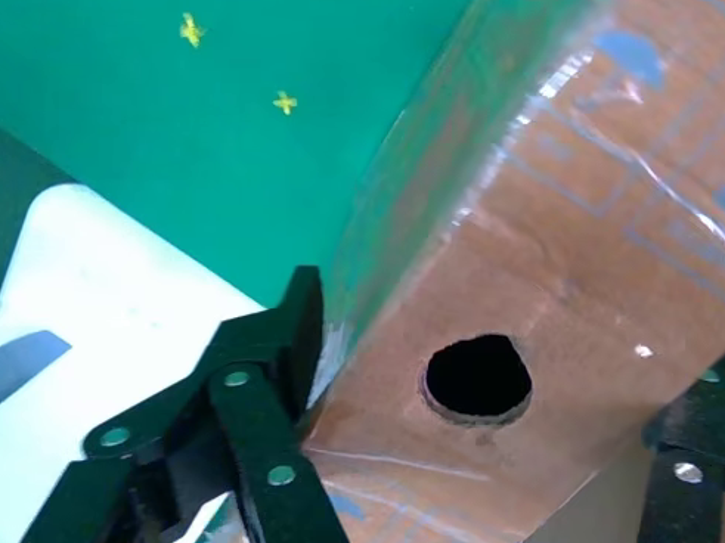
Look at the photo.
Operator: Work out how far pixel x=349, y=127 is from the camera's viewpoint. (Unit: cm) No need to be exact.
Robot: In this image, the depth of pixel x=349, y=127 is roughly 39 cm.
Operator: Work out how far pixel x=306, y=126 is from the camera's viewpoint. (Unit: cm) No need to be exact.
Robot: In this image, the depth of pixel x=306, y=126 is roughly 39 cm.
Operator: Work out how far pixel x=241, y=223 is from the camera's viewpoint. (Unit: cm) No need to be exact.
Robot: In this image, the depth of pixel x=241, y=223 is roughly 44 cm.
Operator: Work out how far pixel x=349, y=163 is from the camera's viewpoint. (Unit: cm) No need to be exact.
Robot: In this image, the depth of pixel x=349, y=163 is roughly 40 cm.
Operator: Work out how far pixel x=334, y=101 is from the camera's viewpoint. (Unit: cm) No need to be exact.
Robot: In this image, the depth of pixel x=334, y=101 is roughly 38 cm.
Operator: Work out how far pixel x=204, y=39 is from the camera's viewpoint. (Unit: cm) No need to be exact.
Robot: In this image, the depth of pixel x=204, y=39 is roughly 39 cm.
